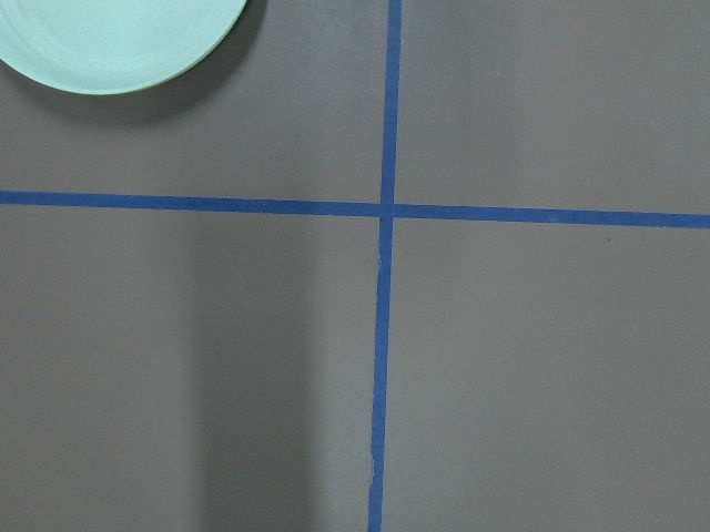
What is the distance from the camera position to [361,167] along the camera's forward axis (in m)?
0.38

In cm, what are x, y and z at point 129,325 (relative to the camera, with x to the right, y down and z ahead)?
(-17.3, 4.7, 39.1)

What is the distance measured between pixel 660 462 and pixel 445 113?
305mm

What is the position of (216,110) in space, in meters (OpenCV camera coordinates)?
(-0.104, -0.116, 0.387)

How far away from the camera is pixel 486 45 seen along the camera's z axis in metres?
0.38

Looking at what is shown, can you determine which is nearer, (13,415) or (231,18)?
(231,18)

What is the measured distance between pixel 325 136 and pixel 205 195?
10.1 centimetres

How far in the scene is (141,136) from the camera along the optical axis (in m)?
0.39

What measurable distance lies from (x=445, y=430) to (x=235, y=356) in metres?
0.17

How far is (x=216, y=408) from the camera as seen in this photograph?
38.9 centimetres

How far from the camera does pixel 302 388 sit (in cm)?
38.7

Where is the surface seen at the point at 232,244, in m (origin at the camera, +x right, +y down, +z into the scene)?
(-0.093, -0.015, 0.388)

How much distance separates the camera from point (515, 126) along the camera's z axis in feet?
1.25

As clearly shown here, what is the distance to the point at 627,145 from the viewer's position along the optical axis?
37.7cm

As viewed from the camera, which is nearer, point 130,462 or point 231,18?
point 231,18

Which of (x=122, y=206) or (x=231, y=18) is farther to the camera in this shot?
(x=122, y=206)

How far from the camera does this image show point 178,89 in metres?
0.39

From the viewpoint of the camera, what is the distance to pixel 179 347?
39.0cm

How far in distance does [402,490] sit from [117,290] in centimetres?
26.4

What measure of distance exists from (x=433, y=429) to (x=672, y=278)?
0.21m

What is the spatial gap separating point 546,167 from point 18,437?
1.483ft
